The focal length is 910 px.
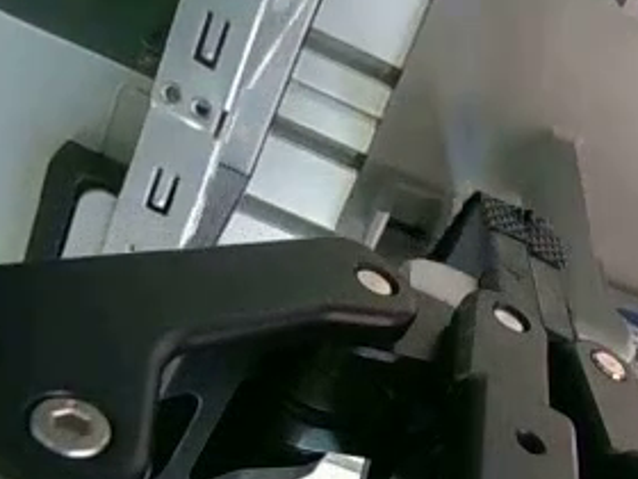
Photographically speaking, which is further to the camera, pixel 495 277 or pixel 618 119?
pixel 618 119

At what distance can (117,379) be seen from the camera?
0.084 m

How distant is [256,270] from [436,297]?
0.035m

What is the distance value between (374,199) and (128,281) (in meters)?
0.280

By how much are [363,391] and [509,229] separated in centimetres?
6.0

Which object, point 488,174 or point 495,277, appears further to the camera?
point 488,174

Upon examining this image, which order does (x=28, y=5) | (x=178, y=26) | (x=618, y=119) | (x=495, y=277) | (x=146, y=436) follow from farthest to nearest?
(x=618, y=119), (x=28, y=5), (x=178, y=26), (x=495, y=277), (x=146, y=436)

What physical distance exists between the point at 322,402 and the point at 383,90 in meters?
0.271

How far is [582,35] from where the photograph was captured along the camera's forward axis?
0.338 metres

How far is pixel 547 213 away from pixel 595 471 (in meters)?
0.215

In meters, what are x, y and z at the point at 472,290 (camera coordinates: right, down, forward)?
(0.022, 0.007, 0.130)

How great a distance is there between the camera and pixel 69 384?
0.265 feet

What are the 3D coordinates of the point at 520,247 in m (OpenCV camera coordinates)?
(0.035, 0.001, 0.155)

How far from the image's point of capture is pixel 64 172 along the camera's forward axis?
21.5cm

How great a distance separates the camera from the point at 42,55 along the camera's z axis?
0.213m

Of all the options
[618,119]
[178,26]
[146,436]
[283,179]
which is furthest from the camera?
[283,179]

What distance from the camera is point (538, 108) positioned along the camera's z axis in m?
0.355

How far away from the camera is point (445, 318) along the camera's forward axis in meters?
0.127

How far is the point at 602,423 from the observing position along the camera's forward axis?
109 millimetres

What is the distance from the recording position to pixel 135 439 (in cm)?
7.8

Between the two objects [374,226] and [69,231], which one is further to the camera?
[374,226]

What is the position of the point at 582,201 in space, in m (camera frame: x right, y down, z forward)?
(0.092, -0.013, 0.311)

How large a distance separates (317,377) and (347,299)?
10 millimetres
